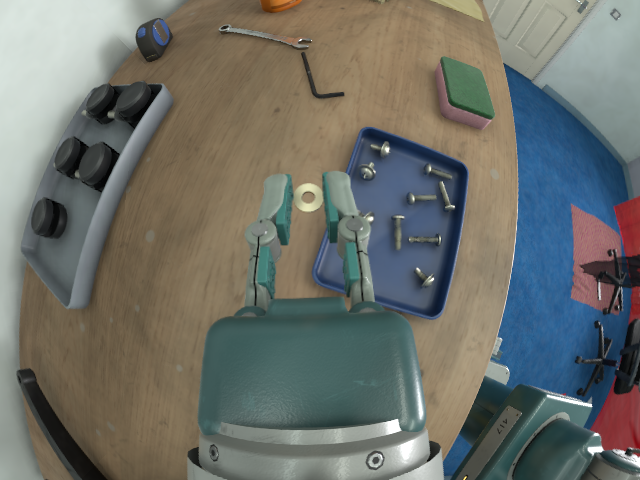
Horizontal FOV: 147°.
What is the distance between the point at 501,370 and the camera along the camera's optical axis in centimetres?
56.9

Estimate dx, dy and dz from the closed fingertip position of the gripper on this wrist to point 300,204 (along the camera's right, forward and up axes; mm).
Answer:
(-4, 11, -1)

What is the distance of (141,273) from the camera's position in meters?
0.218

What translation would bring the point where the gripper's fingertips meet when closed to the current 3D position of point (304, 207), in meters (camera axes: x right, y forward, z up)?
(-0.002, 0.010, -0.003)

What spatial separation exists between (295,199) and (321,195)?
0.014 m

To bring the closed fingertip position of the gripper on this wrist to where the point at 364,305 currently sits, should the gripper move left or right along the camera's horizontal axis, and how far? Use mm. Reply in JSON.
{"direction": "right", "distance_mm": 20}

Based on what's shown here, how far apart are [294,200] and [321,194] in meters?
0.015

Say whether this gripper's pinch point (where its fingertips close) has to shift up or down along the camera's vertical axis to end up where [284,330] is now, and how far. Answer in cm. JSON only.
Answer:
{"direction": "down", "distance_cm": 4.2}

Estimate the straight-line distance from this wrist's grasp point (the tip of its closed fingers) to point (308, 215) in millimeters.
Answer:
110

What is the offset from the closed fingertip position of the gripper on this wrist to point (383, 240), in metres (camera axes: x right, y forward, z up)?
(0.063, 0.102, -0.020)

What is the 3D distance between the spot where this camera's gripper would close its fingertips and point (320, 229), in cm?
10.8

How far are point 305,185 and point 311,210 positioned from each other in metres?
0.015

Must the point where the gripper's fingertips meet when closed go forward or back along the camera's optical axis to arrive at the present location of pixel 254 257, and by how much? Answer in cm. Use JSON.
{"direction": "back", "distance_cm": 3.0}

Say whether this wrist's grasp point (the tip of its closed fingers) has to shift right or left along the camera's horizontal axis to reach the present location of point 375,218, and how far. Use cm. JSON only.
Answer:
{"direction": "right", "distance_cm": 5.7}

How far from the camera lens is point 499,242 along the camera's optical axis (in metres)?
0.223

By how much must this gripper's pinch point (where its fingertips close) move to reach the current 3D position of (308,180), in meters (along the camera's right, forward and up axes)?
(-0.005, 0.117, 0.037)

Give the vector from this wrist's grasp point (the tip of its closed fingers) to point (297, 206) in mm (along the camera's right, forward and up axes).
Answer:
(-6, 10, -2)

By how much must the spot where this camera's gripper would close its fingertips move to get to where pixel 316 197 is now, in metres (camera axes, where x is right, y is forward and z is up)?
(0.004, 0.011, 0.003)

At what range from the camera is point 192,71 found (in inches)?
10.72

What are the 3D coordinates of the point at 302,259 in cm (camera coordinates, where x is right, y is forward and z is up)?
(-1.6, 22.1, -1.7)
